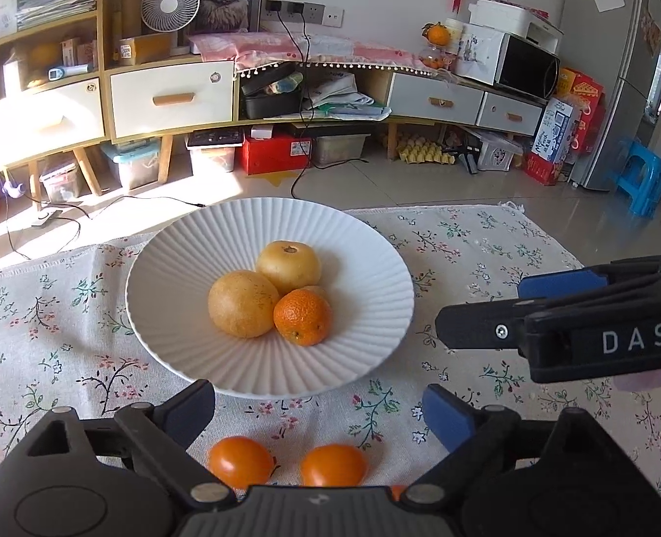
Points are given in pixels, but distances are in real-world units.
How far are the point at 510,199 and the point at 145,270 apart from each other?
1.475 m

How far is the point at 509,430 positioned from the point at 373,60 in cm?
126.0

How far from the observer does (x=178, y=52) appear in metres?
0.894

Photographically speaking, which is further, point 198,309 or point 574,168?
point 574,168

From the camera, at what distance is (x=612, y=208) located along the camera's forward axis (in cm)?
175.2

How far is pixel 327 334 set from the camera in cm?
25.2

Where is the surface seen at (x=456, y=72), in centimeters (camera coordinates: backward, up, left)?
(-142.1, 90.0, -57.2)

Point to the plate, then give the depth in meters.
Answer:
[172, 320], 0.230 meters

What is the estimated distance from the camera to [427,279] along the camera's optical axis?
345mm

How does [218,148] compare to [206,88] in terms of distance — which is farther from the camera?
[218,148]

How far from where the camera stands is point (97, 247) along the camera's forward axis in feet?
0.953

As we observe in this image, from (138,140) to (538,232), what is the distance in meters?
1.110

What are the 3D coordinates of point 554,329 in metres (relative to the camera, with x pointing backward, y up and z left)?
(-0.081, -0.014, -0.058)

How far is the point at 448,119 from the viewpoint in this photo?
134.5 cm

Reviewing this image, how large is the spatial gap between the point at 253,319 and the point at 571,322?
0.632 feet

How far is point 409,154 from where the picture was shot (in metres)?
1.441

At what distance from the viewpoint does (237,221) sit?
12.73 inches

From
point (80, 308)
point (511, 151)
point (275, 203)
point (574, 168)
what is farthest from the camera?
point (574, 168)
